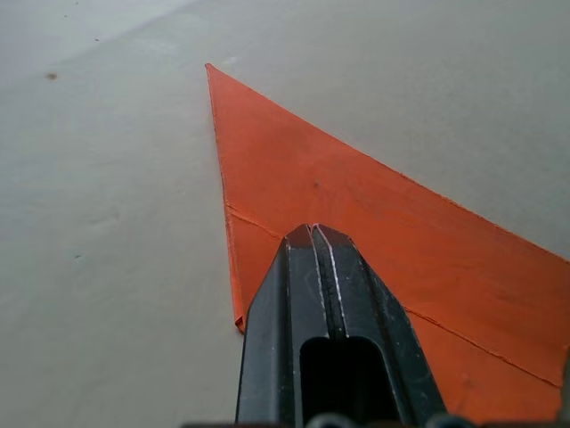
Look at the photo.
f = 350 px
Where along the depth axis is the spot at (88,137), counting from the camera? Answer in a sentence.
The spot at (88,137) appears at a camera distance of 12.0 cm.

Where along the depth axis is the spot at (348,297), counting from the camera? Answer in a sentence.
The spot at (348,297) appears at a camera distance of 6.4 cm.

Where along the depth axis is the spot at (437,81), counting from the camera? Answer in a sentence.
The spot at (437,81) appears at a camera distance of 16.6 cm.

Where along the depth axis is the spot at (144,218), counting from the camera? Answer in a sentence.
The spot at (144,218) appears at a camera distance of 10.6 cm.

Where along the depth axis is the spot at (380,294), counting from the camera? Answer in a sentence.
The spot at (380,294) appears at a camera distance of 6.7 cm.

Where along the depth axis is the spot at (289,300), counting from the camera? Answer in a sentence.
The spot at (289,300) appears at a camera distance of 6.3 cm.

